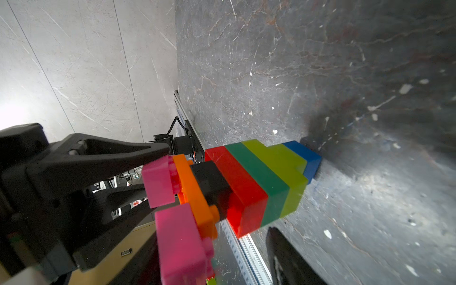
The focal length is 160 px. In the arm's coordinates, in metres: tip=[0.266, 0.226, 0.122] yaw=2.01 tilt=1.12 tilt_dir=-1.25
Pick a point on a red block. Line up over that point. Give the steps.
Red block: pixel (247, 202)
Going straight down, the gripper lands at: (261, 216)
Offset right in the image ~ -0.005 m
Offset up in the image ~ 0.011 m
Image right, in the arm's axes = (cos(yaw), sin(yaw)) = (cos(2.01), sin(2.01)) = (-0.425, 0.905)
Image up, in the arm's axes = (-sin(yaw), cos(yaw)) = (-0.905, -0.425)
Move = offset right * image right + offset up * image up = -0.005 * (-0.425, 0.905) + 0.011 * (-0.905, -0.425) = (-0.008, -0.009) m
Goal = tip + move = (0.266, 0.226) + (-0.008, -0.009) = (0.258, 0.217) m
Length of the move = sqrt((-0.008)**2 + (-0.009)**2) = 0.012 m
Lined up before the move (within 0.02 m)? 0.012 < 0.02, so yes
